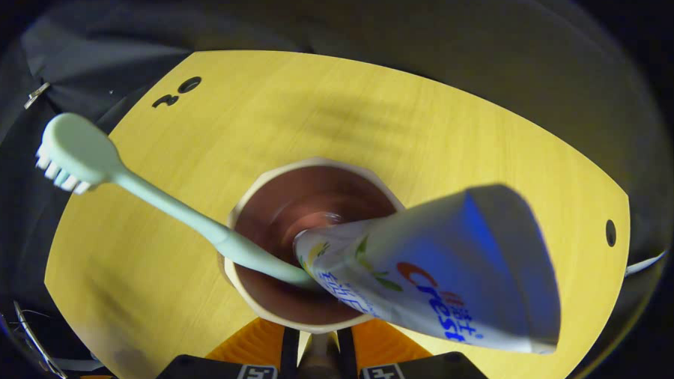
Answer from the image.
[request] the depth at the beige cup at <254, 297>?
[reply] 0.085 m
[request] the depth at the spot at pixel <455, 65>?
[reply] 0.265 m
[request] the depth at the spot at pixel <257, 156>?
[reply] 0.284 m
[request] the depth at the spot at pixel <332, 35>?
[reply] 0.298 m
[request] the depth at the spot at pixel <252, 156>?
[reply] 0.285 m
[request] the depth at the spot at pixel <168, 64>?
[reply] 0.441 m
